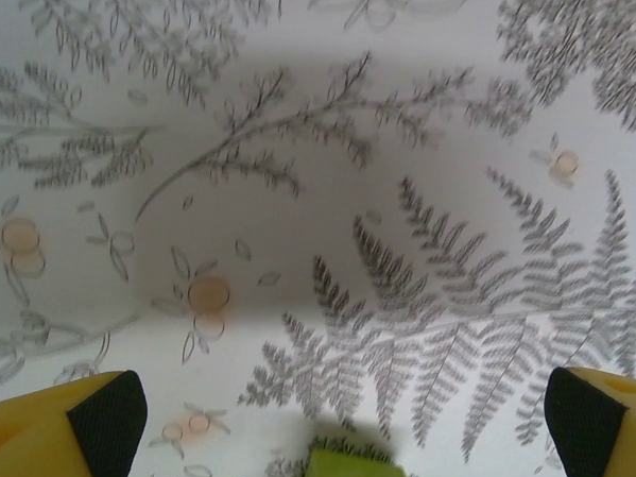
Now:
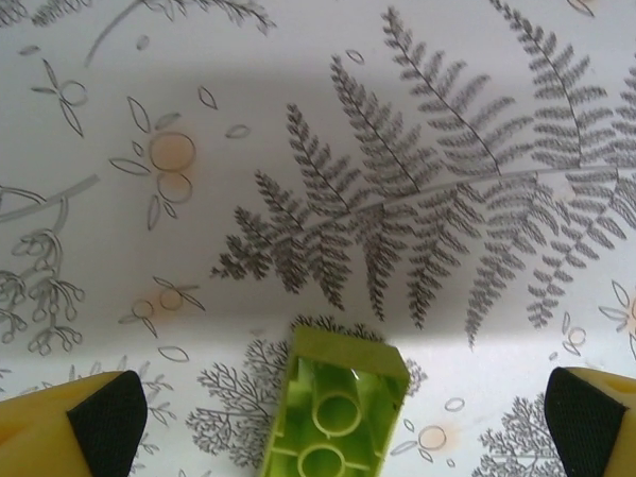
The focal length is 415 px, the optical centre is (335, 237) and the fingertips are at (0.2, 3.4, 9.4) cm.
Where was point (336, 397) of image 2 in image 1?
out of view
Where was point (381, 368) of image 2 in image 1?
out of view
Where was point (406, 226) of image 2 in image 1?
[413, 359]
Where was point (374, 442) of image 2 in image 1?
out of view
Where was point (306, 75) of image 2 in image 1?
[330, 232]
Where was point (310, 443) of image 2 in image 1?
out of view
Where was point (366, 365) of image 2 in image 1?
out of view
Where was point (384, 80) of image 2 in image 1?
[398, 236]
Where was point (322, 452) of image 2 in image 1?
out of view
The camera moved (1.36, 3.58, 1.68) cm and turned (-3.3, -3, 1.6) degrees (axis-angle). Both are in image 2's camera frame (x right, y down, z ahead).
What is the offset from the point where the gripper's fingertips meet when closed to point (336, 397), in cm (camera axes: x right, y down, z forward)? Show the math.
Same point in image 1: out of view, so can't triangulate
Estimated depth ≈ 11.5 cm
Right of the camera = (x - centre x) · depth / focal length = (336 - 335) · 11.5 / 415 = 0.0 cm
Down from the camera = (y - centre y) · depth / focal length = (397 - 237) · 11.5 / 415 = 4.4 cm
From the fingertips = (right, down, depth) - fingertips = (0.0, 4.4, 11.5) - (0.2, 3.4, 9.4) = (-0.2, 1.0, 2.1) cm
If I closed now, would that point be between the fingertips? no
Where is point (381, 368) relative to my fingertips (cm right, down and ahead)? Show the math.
Same point in image 1: out of view, so can't triangulate
Estimated depth ≈ 10.9 cm
Right of the camera = (x - centre x) · depth / focal length = (381 - 335) · 10.9 / 415 = 1.2 cm
Down from the camera = (y - centre y) · depth / focal length = (368 - 237) · 10.9 / 415 = 3.4 cm
From the fingertips = (right, down, depth) - fingertips = (1.2, 3.4, 10.9) - (0.2, 3.4, 9.4) = (1.0, 0.0, 1.5) cm
If I closed now, would that point be between the fingertips? maybe
